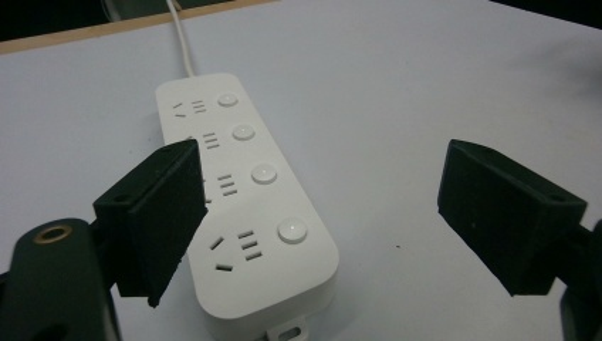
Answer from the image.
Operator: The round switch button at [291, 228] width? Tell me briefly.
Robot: roughly 1.4 centimeters
